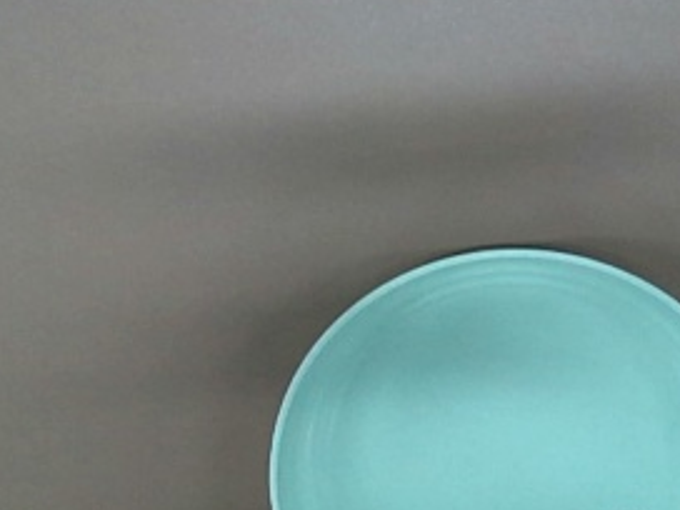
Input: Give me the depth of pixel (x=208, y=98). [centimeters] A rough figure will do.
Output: about 39 centimeters
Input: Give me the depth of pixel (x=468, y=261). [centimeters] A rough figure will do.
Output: about 37 centimeters
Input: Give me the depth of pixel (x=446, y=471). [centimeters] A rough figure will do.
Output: about 41 centimeters
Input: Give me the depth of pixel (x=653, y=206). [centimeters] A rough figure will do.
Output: about 38 centimeters
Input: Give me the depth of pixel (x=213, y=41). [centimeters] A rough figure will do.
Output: about 39 centimeters
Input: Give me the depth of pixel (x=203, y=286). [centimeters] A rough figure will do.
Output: about 41 centimeters
